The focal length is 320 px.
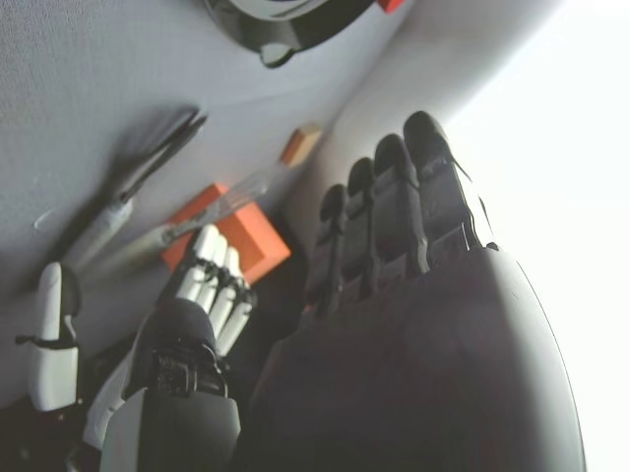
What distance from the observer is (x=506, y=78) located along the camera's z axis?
1.070 ft

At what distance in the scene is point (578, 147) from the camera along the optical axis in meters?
0.33

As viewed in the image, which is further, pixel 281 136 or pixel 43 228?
pixel 281 136

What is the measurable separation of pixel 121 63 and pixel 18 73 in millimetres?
48

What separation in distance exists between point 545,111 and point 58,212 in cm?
44.4

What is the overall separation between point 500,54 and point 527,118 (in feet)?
0.23

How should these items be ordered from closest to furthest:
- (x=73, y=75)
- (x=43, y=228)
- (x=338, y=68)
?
(x=73, y=75) < (x=43, y=228) < (x=338, y=68)

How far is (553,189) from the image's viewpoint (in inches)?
14.24

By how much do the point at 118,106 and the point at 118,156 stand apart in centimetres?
4.7

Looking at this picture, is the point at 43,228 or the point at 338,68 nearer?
the point at 43,228

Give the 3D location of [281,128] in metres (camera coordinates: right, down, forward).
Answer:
(-0.061, -0.133, 0.352)

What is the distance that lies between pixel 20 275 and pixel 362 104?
1.288ft

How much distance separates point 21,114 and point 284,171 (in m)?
0.32

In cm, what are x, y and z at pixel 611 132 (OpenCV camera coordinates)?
(26.5, -11.5, 30.7)

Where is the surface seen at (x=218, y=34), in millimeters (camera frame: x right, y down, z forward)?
(-75, -136, 203)

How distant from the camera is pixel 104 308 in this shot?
45.4 cm

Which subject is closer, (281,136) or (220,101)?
(220,101)

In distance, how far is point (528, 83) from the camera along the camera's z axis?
1.051 feet

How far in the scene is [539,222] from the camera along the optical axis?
0.39 metres

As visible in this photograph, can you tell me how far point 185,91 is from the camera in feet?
0.74

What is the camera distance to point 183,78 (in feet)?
0.70

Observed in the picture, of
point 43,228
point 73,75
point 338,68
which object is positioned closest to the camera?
point 73,75

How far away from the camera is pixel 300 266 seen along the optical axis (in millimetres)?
643
